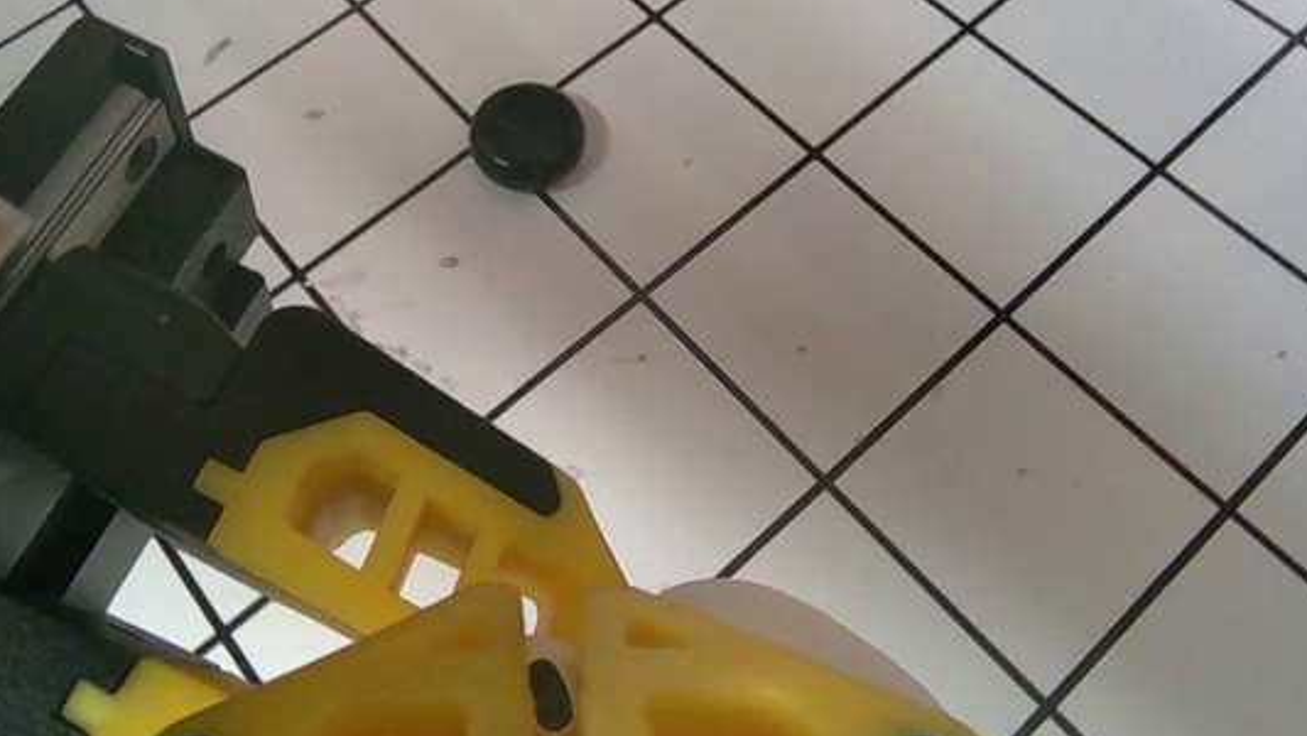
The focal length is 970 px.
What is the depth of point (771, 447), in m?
0.360
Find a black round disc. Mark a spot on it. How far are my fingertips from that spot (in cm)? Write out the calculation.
Where the fingertips would meet: pixel (557, 640), depth ≈ 9.3 cm
Black round disc: pixel (528, 131), depth ≈ 40.4 cm
Ahead = object depth - fingertip depth = 40.4 - 9.3 = 31.1 cm
Right of the fingertips ≈ -0.5 cm
Down from the fingertips ≈ -9.7 cm
Straight-line distance = √(ahead² + right² + down²) = √(31.1² + (-0.5)² + (-9.7)²) = 32.6 cm
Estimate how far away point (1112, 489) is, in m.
0.347
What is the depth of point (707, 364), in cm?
37.7
